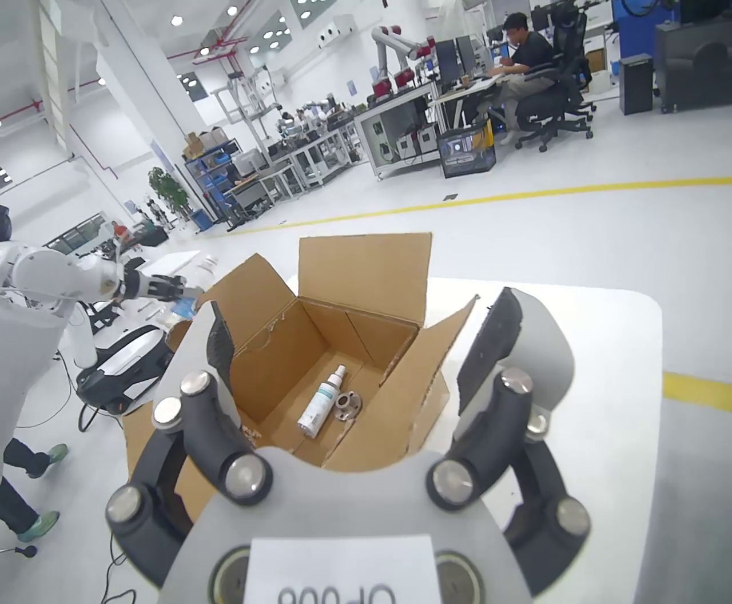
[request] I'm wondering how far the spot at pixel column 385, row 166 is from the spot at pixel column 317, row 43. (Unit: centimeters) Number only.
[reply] 424.6
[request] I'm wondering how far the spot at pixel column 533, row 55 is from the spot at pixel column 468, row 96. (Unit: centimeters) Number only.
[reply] 70.3
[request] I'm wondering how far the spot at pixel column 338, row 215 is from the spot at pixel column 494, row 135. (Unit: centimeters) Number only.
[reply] 204.4
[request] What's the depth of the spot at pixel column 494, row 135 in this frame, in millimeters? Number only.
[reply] 3005
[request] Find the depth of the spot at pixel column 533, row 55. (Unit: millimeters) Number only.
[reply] 2440
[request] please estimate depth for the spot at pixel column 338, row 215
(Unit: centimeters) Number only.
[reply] 341.2
